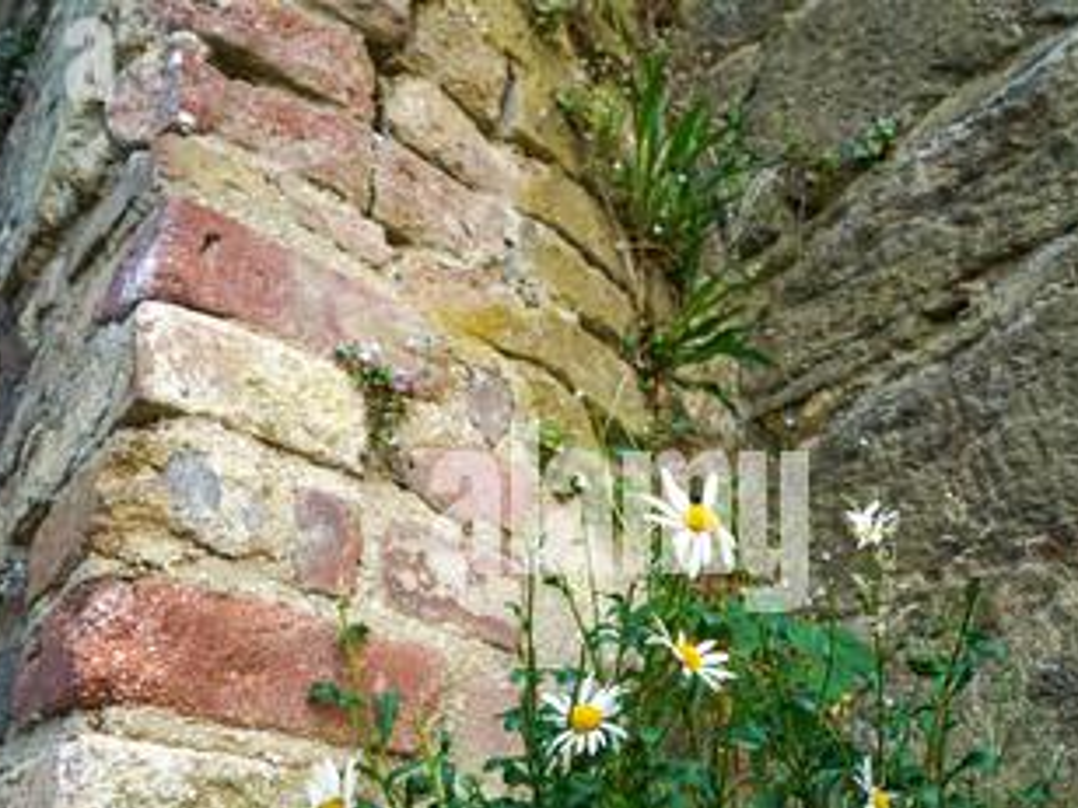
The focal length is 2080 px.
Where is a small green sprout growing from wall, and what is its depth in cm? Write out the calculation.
Position in the image: (376, 397)
Opposite edges: (362, 344), (393, 463)
Size in pixels = sqrt((393 - 362)^2 + (463 - 344)^2) = 123 px
Actual size ≈ 6.6 cm
Depth = focal length * actual size / size in pixels = 2080 * 6.6 / 123 = 111.6 cm
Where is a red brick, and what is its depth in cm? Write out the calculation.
Position in the image: (204, 659)
Opposite edges: (33, 648), (442, 676)
Size in pixels = sqrt((442 - 33)^2 + (676 - 648)^2) = 410 px
Actual size ≈ 19.6 cm
Depth = focal length * actual size / size in pixels = 2080 * 19.6 / 410 = 99.4 cm
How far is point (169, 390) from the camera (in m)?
1.016
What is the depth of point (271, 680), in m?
1.013
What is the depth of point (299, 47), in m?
1.151
